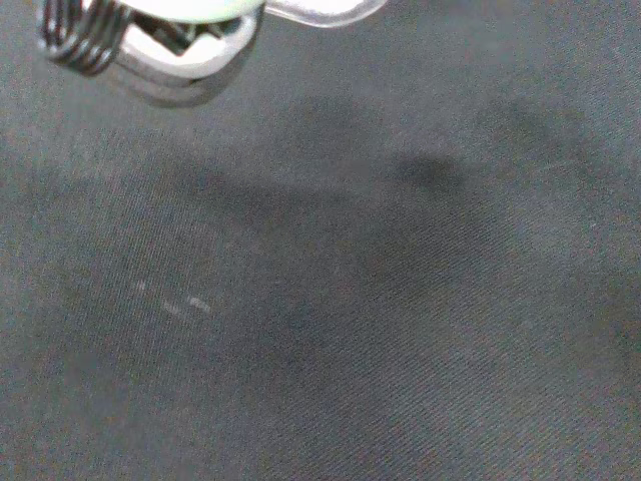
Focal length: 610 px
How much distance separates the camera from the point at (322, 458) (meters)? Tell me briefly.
Looking through the camera, the point at (322, 458) is about 0.125 meters away.
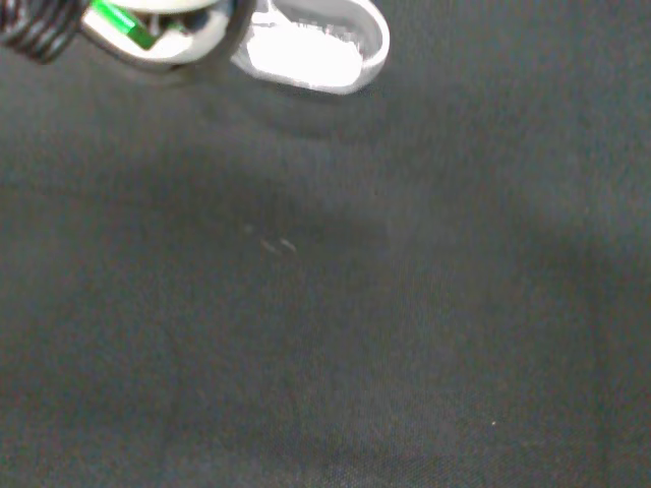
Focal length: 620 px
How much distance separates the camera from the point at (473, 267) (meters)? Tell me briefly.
Looking through the camera, the point at (473, 267) is about 0.198 meters away.
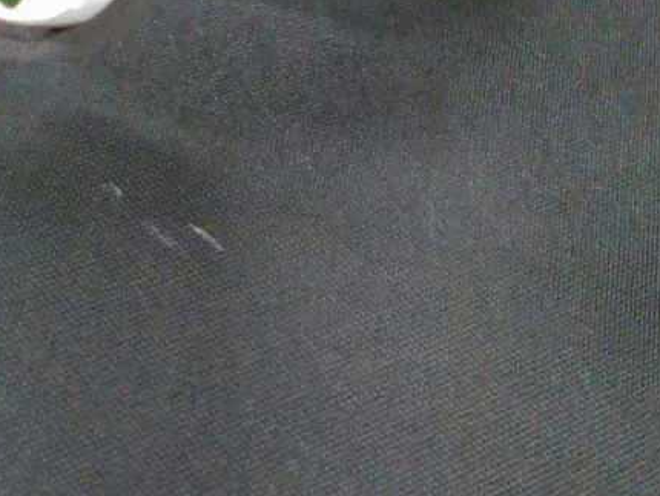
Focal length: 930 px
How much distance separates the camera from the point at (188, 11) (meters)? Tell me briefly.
Looking through the camera, the point at (188, 11) is about 0.147 meters away.
